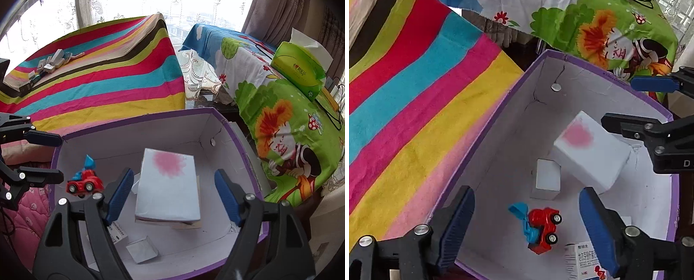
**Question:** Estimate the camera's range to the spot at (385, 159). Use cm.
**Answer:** 18.0 centimetres

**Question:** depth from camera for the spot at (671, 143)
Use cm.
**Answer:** 11.3 centimetres

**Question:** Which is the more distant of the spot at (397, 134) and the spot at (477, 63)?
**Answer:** The spot at (477, 63)

